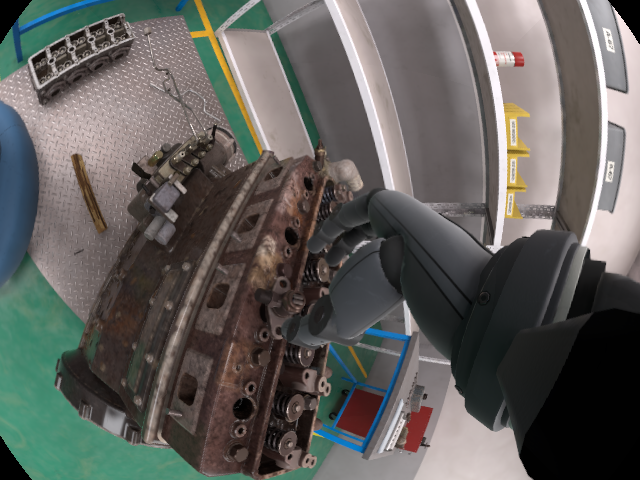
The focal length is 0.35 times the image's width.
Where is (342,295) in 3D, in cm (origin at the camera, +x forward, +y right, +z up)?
(9.3, 0.9, -2.3)

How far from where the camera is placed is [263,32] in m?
0.940

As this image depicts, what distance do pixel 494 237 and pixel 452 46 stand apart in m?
1.033

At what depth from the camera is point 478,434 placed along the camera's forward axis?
1418mm

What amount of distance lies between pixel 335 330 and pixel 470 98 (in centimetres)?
142.9

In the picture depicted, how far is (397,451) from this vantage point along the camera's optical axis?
1.675 m

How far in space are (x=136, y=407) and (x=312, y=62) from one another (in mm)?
1737

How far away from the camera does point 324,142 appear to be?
1.565 meters

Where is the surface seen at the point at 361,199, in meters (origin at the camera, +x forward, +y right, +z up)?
(0.142, 0.027, 0.026)

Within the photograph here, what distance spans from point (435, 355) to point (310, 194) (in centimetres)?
310.8

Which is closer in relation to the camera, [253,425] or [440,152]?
[253,425]

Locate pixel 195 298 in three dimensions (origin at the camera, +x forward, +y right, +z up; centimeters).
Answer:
(26.3, -16.6, -7.8)

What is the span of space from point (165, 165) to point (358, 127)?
131.5cm

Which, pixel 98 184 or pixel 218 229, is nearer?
pixel 218 229

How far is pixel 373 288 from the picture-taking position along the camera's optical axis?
85 mm

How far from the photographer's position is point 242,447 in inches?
6.19

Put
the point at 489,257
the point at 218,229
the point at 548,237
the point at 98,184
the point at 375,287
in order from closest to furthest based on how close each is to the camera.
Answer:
1. the point at 548,237
2. the point at 489,257
3. the point at 375,287
4. the point at 218,229
5. the point at 98,184

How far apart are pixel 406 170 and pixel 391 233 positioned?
118.8 cm

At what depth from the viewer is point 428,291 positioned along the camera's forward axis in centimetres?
6.2

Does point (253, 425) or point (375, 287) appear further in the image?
point (253, 425)

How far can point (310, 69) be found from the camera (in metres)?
1.213

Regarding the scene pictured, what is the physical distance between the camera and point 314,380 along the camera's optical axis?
0.858 feet

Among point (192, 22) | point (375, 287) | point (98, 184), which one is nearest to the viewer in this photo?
point (375, 287)
